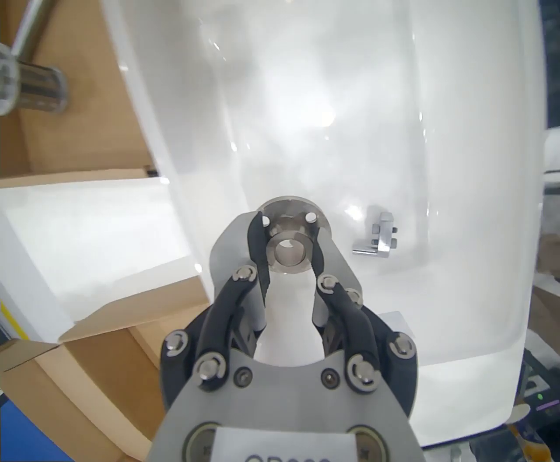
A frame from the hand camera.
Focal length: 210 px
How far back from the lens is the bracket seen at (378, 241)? about 8.0 inches
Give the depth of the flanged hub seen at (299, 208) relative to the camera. about 5.4 inches
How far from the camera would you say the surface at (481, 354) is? about 9.6 inches
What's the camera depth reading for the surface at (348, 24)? about 6.2 inches
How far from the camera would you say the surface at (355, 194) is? about 7.8 inches
